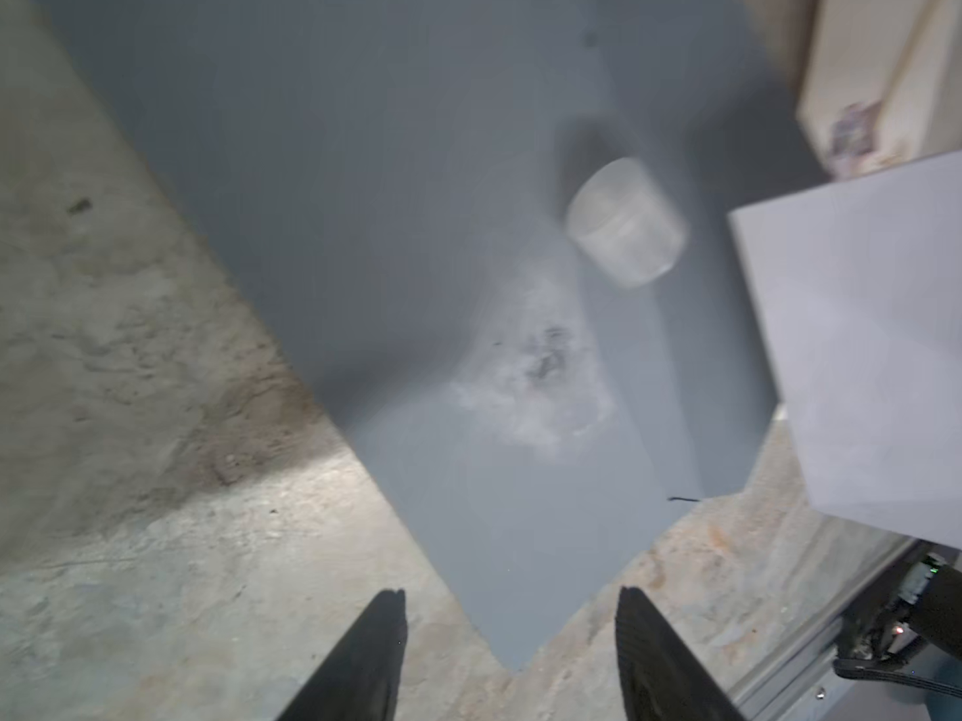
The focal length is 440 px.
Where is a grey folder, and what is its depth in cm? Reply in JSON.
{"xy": [370, 103], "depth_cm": 10.1}
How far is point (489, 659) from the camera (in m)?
0.173
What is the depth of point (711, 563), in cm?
23.7
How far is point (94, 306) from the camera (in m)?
0.089
